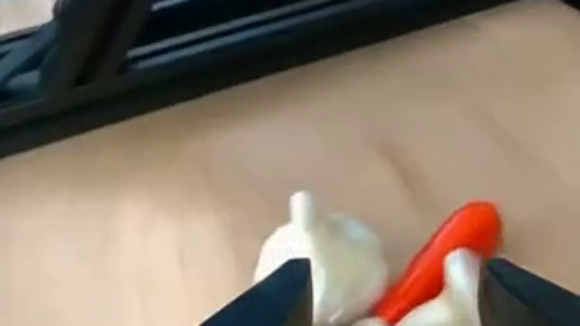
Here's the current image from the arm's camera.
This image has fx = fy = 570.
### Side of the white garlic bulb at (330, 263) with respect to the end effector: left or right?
left

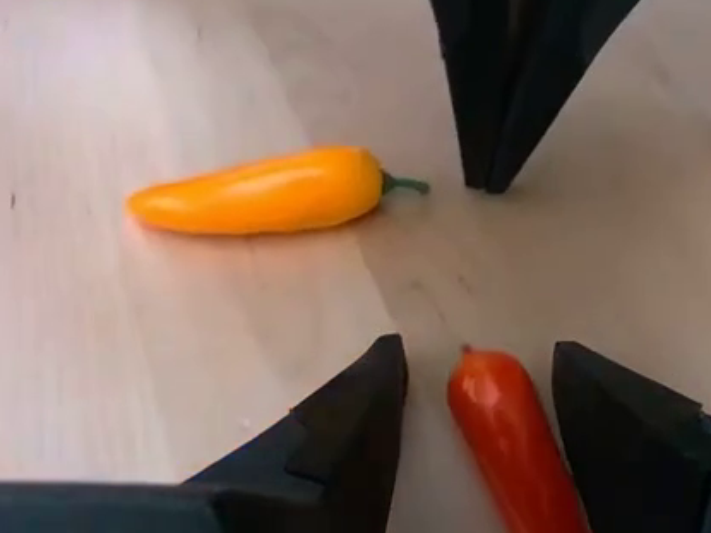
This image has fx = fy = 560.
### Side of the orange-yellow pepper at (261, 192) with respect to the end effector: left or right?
left

